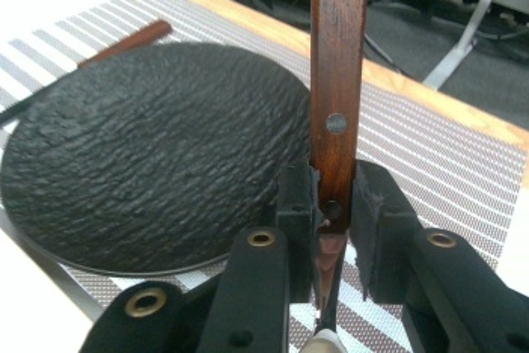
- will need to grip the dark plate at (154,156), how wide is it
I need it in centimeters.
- ~18.0 cm
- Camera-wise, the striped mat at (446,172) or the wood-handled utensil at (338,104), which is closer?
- the wood-handled utensil
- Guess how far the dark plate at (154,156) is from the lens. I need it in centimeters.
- ~23.0 cm
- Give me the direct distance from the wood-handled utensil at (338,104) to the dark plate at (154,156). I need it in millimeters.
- ~186 mm
